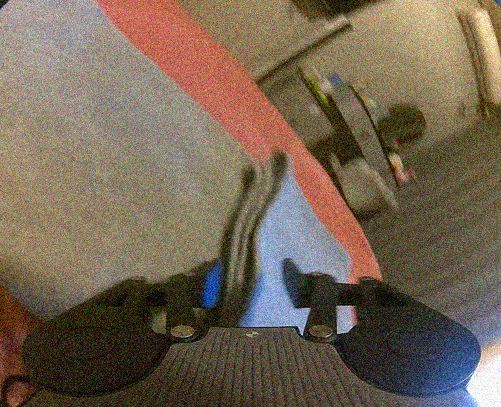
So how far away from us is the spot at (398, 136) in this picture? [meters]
Depth: 1.72m.

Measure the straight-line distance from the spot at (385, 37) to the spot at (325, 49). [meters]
I get 0.50m.

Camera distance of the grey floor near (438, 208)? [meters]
Around 1.38m.

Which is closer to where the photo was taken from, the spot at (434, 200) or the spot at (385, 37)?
The spot at (385, 37).

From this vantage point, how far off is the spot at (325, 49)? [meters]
I'd say 1.36m.

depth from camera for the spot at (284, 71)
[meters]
The spot at (284, 71) sits about 1.39m away.

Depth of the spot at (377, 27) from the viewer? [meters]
It's 1.14m away.

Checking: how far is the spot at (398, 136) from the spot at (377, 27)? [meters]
Approximately 0.97m.

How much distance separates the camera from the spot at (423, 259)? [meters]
Around 1.27m.

